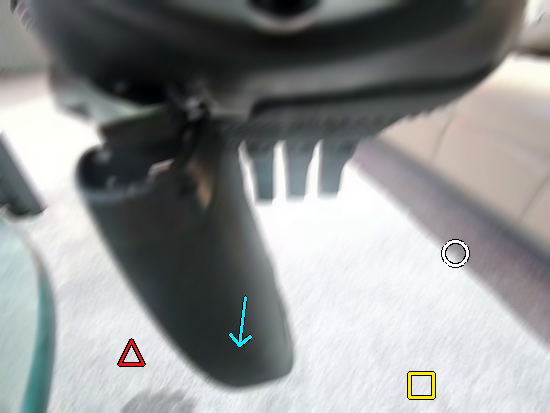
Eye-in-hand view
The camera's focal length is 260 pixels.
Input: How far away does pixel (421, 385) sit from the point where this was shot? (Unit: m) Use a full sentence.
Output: Pixel (421, 385) appears at a camera distance of 0.367 meters.
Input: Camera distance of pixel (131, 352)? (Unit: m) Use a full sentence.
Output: The camera is separated from pixel (131, 352) by 0.437 meters.
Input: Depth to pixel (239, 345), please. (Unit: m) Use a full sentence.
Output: Pixel (239, 345) has a depth from the camera of 0.075 meters.
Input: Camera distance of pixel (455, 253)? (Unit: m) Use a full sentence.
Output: From the viewpoint of this photo, pixel (455, 253) is 0.579 meters away.
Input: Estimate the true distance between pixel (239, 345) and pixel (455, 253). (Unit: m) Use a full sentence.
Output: Between pixel (239, 345) and pixel (455, 253), the distance is 0.654 meters.
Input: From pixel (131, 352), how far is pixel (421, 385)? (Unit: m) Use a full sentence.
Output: In the real scene, pixel (131, 352) and pixel (421, 385) are separated by 0.456 meters, point to point.
